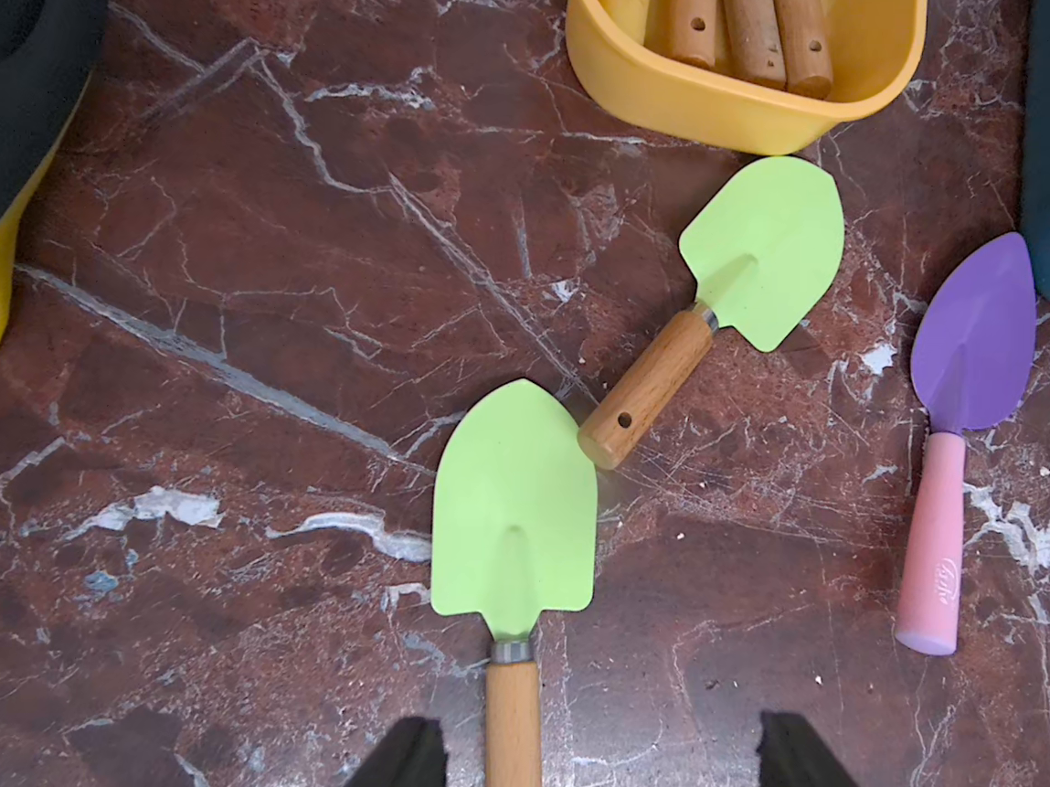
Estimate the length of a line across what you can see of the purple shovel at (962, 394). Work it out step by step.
Physical size ≈ 21.1 cm
Endpoints: (896, 636), (1006, 234)
Size in pixels = √((1006 - 896)² + (636 - 234)²) = 417 px
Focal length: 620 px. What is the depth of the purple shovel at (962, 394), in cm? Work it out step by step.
Distance from the camera = focal length × physical size / size in pixels = 620 × 21.1 / 417 = 31.4 cm
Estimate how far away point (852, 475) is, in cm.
31.9
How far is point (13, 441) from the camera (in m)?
0.24
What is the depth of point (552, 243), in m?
0.29
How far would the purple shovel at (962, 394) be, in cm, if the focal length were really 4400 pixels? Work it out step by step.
Distance from the camera = focal length × physical size / size in pixels = 4400 × 21.1 / 417 = 222.6 cm
